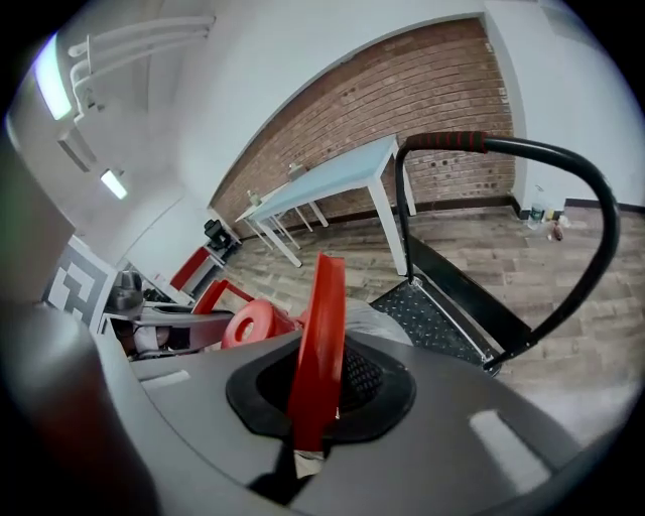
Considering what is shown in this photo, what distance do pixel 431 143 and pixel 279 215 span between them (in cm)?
164.7

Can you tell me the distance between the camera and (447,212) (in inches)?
42.83

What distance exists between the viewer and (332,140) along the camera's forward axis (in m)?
1.148

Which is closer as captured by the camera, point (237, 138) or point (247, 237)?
point (237, 138)

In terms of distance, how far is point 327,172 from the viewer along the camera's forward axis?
33.77 inches

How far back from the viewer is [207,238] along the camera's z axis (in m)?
3.419

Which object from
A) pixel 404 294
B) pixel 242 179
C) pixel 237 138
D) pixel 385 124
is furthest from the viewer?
pixel 242 179

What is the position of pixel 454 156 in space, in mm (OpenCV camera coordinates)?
(929, -726, 795)

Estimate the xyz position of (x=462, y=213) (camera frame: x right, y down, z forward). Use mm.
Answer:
(1126, -354, 994)

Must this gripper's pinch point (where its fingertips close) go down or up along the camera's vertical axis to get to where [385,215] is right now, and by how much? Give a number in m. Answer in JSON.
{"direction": "up", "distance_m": 0.244}

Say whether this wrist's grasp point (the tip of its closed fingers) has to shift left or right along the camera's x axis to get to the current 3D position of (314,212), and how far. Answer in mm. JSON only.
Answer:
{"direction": "left", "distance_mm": 148}

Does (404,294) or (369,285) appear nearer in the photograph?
(404,294)

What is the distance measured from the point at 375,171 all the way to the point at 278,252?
188.3 centimetres

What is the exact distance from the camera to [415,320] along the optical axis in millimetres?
578

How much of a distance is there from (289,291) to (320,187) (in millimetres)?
1050

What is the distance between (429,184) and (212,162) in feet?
9.618

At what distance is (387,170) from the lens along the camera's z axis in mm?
1153

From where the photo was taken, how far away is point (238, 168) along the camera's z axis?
189.8cm

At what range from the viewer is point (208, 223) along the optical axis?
293.7 centimetres

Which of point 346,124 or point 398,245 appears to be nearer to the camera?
point 398,245

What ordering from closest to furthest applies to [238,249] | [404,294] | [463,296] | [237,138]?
[463,296], [404,294], [237,138], [238,249]

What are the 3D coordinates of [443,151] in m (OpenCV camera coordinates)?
(0.851, -0.759, 0.810)

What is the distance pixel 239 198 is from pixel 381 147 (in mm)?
2664

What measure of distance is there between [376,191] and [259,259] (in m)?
2.233

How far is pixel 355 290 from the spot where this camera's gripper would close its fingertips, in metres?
1.003

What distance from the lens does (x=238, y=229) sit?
3641 millimetres

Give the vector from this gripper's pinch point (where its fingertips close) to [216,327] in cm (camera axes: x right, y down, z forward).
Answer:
(-10.3, 1.8, 1.5)
